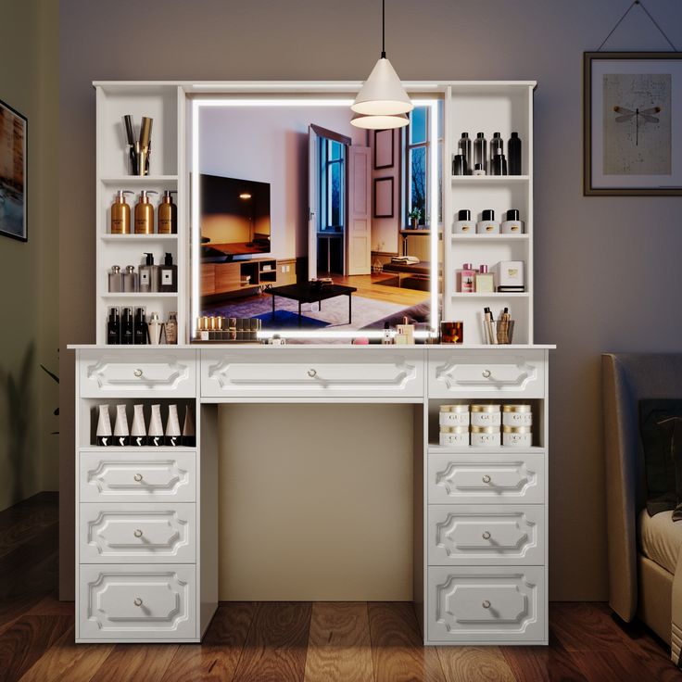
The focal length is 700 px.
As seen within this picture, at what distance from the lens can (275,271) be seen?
309cm

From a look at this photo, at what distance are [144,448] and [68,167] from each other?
4.36 feet

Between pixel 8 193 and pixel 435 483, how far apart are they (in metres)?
3.55

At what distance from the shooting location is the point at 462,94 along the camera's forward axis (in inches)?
118

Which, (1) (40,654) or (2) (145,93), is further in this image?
(2) (145,93)

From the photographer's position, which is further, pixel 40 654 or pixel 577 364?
pixel 577 364

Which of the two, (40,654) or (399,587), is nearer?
(40,654)

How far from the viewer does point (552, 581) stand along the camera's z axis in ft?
10.2

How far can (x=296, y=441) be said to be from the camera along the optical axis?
10.1 ft

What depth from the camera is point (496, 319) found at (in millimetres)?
3055

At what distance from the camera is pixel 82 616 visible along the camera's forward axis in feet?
8.66

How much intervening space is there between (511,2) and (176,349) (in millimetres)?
2096

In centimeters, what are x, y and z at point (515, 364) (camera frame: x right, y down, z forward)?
(67, 9, 267)

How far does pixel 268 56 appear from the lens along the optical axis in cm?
306

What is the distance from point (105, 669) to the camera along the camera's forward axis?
2.44 m

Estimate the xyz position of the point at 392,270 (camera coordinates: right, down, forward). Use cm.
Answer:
(23, -31, 306)

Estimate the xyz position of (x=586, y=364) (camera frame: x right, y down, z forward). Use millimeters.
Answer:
(1088, 105, 3092)

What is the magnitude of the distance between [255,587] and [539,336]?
1681mm

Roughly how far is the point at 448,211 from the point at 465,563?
1423 millimetres

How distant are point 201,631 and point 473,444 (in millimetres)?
1270

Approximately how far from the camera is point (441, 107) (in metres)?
3.00
